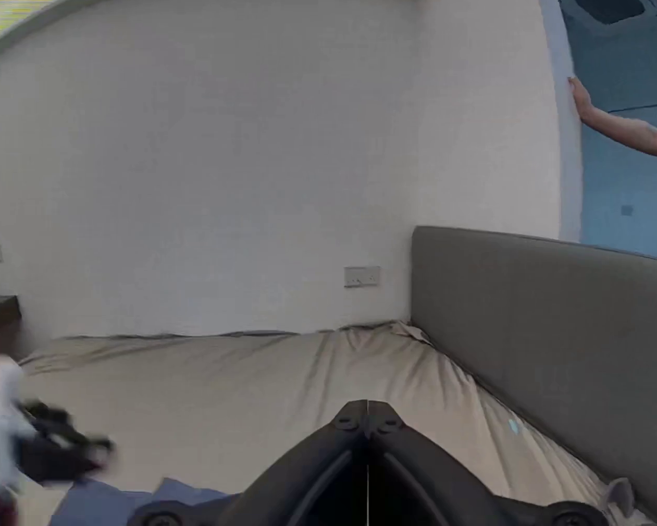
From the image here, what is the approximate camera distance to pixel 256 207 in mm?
1288

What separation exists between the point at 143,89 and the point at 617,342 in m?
1.89

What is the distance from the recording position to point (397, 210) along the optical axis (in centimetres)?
140.2

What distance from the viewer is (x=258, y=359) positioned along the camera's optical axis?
1.11 m

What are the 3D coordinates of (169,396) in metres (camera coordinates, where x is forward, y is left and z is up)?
(0.827, 0.535, -0.421)

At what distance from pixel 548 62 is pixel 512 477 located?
1075 mm

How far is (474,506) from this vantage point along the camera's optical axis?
0.144 feet

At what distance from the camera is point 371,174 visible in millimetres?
1354

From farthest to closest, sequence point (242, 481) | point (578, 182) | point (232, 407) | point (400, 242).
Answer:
1. point (400, 242)
2. point (232, 407)
3. point (578, 182)
4. point (242, 481)

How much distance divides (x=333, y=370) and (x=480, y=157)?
0.94m

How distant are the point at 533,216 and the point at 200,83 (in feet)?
4.72

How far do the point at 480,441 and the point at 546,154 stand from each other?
2.604 feet

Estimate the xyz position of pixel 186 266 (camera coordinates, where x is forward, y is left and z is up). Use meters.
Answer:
(1.266, 0.648, -0.007)

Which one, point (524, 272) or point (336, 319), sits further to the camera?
point (336, 319)

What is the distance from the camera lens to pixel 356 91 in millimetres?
1276

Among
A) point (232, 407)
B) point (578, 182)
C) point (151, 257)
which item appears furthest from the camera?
point (151, 257)

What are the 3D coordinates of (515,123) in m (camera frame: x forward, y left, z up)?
(0.734, -0.562, 0.450)

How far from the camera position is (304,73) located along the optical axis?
122.2 cm

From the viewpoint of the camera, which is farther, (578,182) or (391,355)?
(391,355)

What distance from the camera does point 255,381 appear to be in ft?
3.11

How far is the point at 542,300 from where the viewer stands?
0.60 m

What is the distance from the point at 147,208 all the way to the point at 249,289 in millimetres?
612

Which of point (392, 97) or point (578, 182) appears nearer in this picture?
point (578, 182)
